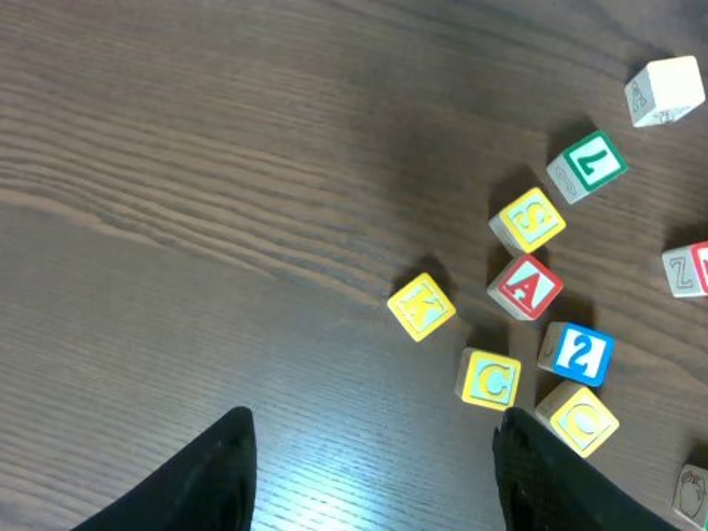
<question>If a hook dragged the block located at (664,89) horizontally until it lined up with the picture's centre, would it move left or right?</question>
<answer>left</answer>
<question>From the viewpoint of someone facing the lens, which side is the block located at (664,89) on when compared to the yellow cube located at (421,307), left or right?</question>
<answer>left</answer>
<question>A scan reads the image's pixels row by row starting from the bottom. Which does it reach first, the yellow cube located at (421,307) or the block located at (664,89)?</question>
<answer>the yellow cube</answer>
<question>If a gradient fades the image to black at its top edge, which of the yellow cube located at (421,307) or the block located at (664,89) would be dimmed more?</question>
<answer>the block</answer>
